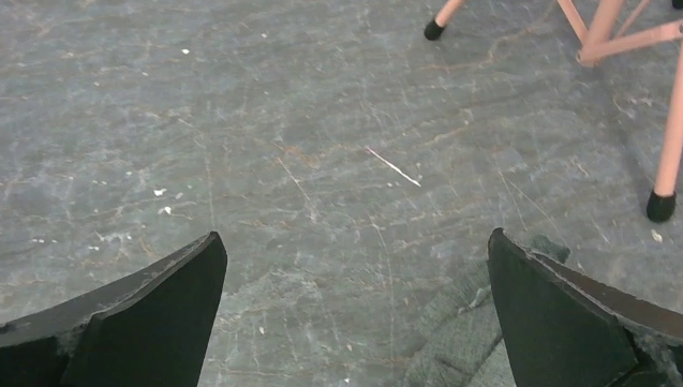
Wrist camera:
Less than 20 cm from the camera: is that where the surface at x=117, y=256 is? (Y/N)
N
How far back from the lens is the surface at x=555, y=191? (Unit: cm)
40.5 cm
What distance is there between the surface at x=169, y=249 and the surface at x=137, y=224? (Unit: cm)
4.7 cm
